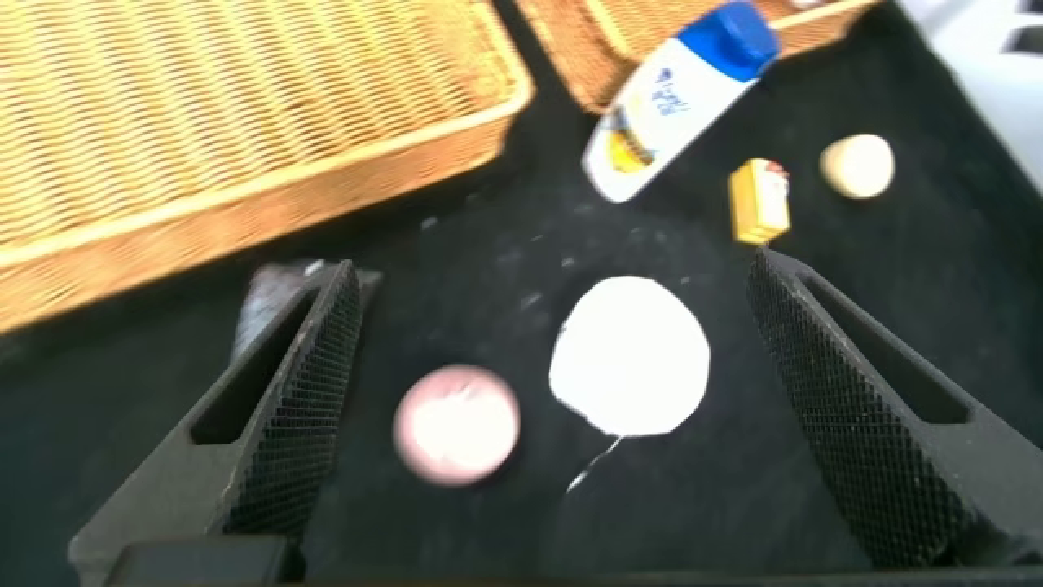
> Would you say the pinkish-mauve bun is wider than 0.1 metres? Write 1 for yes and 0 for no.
0
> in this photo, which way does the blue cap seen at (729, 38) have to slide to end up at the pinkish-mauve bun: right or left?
Left
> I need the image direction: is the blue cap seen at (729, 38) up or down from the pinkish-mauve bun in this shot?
Up
